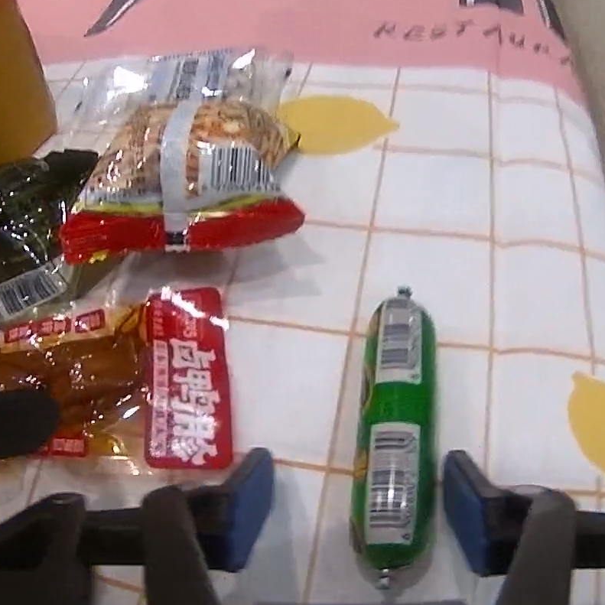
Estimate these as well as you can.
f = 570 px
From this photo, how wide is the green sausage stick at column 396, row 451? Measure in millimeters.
21mm
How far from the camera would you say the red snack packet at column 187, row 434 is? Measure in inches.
6.6in
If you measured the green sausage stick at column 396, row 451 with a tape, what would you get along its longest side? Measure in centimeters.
8.7cm
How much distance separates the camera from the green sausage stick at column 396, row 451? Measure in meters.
0.150m
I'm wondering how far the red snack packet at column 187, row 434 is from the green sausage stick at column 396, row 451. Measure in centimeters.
6.4cm
